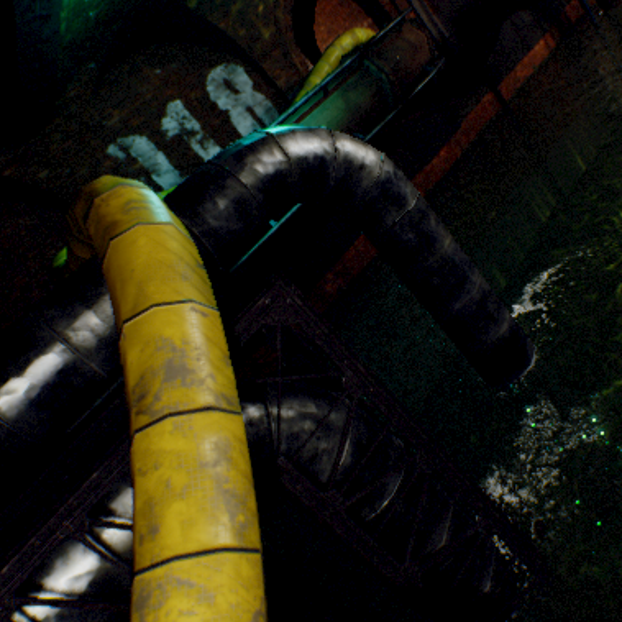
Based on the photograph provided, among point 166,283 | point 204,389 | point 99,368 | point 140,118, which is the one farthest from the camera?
point 140,118

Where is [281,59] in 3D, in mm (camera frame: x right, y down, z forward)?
(-631, -5826, 11913)

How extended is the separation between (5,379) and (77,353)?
0.37 m

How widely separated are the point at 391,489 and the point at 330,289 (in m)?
7.32

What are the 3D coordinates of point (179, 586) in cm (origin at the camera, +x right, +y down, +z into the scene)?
(-37, 80, 165)

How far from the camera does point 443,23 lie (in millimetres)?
14230

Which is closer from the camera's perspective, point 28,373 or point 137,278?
point 137,278

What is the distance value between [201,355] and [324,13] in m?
23.7

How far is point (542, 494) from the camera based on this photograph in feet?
28.2

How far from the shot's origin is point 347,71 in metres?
8.46

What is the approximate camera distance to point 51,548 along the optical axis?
223 cm

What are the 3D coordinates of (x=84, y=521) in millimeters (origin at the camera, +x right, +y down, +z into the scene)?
(-883, 826, 2279)

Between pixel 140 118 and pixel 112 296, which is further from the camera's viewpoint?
pixel 140 118

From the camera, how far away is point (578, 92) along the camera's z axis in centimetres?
1356

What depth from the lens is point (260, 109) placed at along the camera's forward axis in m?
12.0

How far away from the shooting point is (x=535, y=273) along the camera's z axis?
479 inches

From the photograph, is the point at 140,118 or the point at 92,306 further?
the point at 140,118

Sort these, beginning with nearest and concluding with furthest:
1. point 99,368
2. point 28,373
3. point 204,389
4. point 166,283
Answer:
point 204,389
point 166,283
point 28,373
point 99,368

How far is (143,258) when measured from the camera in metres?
2.36

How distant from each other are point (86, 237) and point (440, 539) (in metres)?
2.92

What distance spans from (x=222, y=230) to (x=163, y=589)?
7.96 feet

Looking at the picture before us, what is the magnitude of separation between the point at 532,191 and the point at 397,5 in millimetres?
6220

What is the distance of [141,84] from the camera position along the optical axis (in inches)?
430
